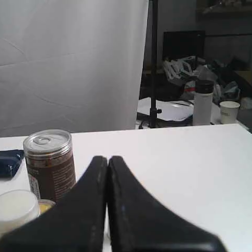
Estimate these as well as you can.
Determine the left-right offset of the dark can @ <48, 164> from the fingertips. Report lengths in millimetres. 79 millimetres left
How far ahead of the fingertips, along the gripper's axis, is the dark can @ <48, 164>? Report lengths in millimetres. 229 millimetres
